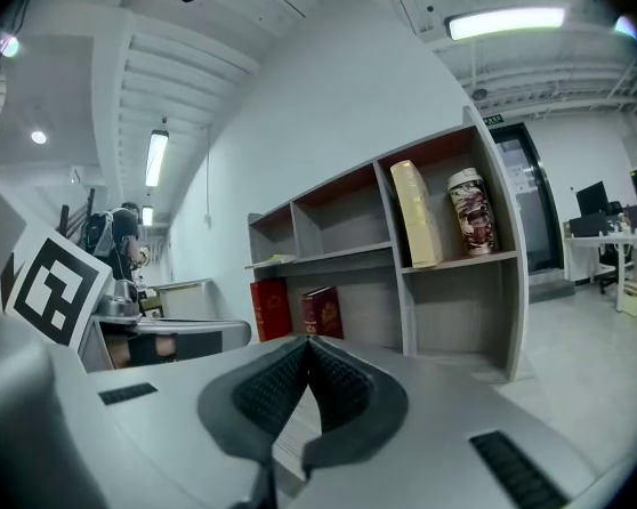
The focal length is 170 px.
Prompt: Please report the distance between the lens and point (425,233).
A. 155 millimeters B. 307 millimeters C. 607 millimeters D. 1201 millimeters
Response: B

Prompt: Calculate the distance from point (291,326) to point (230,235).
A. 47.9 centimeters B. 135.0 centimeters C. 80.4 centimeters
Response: C

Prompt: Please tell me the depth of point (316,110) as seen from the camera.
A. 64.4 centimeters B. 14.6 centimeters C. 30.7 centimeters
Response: A

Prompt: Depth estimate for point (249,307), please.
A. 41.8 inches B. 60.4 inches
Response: A

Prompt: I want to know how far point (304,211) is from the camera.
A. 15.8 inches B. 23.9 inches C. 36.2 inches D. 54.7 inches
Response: B

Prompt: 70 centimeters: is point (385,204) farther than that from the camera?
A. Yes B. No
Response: B

